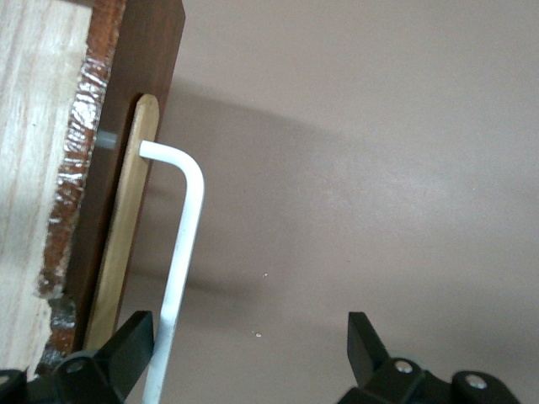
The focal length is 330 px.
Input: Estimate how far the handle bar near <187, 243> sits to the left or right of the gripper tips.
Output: Left 1.1 inches
